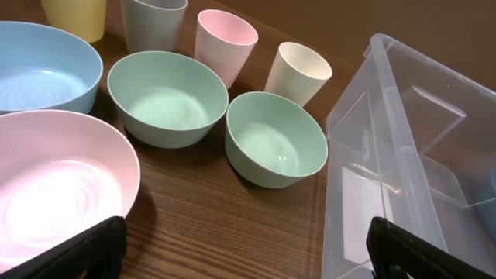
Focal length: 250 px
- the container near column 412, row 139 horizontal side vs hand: right
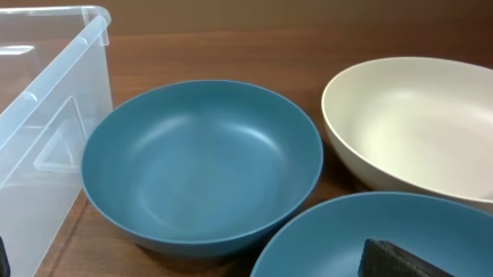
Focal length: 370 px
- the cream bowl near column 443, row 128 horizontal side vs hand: right
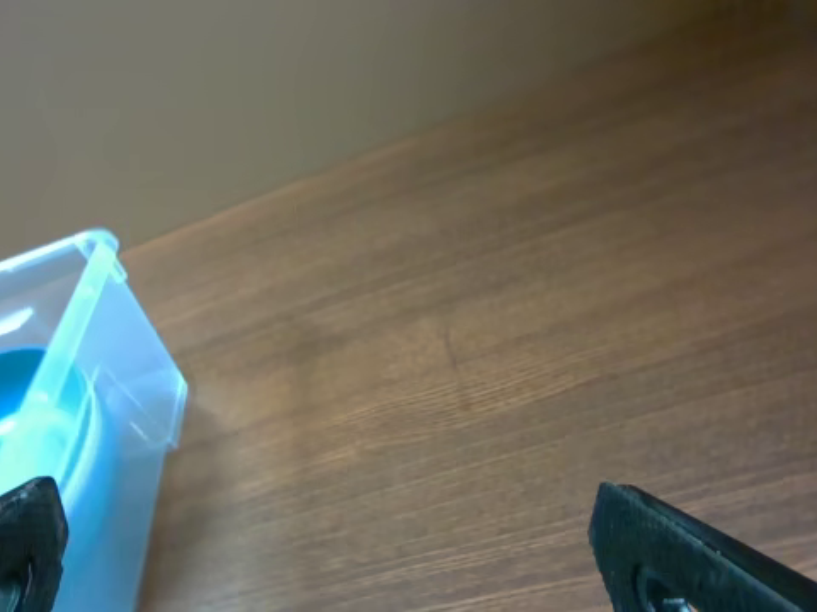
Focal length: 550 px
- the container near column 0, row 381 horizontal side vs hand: left
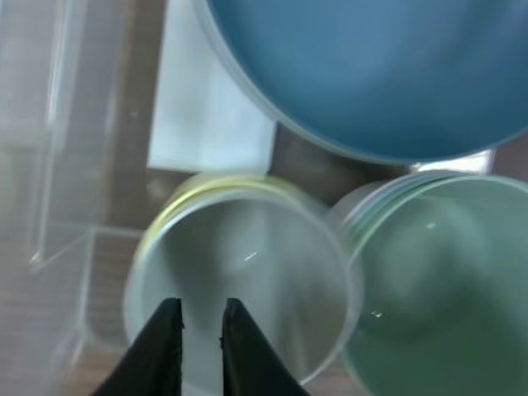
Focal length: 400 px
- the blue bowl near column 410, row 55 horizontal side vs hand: right
